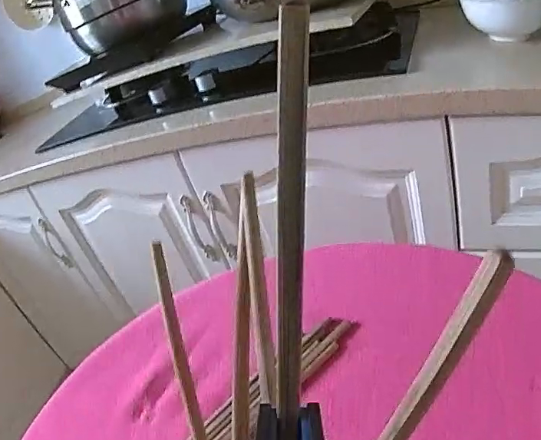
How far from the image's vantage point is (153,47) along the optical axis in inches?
33.60

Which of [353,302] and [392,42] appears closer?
[353,302]

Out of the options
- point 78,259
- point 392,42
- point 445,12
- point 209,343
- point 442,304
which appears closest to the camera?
point 442,304

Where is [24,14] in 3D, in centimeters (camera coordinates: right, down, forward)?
(-77.6, -68.7, 126.7)

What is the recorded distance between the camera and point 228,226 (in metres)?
0.801

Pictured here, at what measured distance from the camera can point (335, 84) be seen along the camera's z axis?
2.137 ft

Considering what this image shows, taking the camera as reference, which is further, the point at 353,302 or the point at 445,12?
the point at 445,12

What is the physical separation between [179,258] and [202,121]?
1.006 feet

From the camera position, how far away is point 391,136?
0.605 metres

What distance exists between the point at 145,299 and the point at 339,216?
526 millimetres

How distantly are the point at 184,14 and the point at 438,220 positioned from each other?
0.675m

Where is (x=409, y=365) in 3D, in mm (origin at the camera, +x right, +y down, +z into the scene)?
(106, 108, 335)

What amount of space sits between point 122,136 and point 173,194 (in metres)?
0.137

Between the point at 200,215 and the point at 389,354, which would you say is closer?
the point at 389,354

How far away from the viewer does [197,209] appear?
2.625 ft

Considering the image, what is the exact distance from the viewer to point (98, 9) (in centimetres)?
83.1

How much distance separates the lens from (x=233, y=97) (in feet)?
2.411

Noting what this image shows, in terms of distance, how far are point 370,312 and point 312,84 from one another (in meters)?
0.397

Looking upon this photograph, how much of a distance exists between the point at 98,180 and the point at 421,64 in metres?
0.584

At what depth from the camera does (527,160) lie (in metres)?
0.553

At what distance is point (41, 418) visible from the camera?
406 millimetres

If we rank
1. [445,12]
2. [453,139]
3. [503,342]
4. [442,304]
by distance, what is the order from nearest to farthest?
[503,342] → [442,304] → [453,139] → [445,12]

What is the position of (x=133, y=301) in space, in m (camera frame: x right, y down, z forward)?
(-0.318, 0.180, 1.048)
